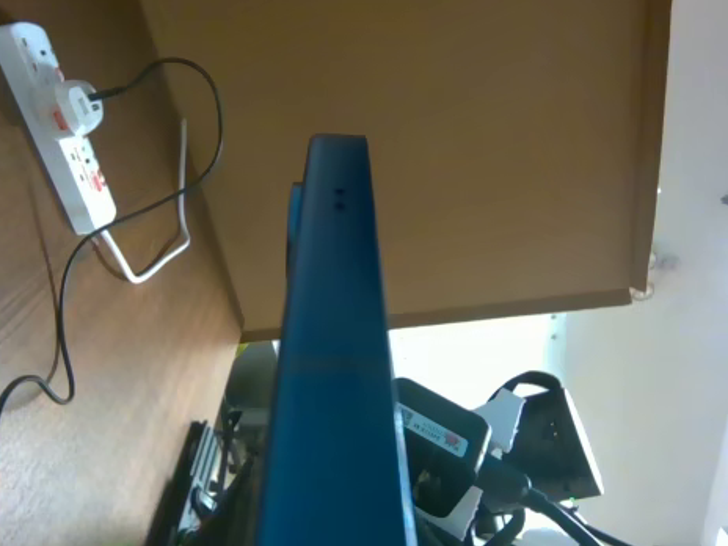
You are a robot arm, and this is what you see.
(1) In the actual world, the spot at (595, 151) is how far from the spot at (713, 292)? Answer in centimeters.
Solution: It comes to 230.1 cm.
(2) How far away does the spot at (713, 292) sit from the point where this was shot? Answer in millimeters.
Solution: Its depth is about 2691 mm.
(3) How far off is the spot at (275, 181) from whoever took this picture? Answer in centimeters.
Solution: I'd say 91.0 cm.
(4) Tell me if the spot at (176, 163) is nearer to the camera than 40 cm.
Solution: No.
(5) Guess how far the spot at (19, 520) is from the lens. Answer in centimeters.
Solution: About 38.5 cm.
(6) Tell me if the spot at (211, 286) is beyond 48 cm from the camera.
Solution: Yes.
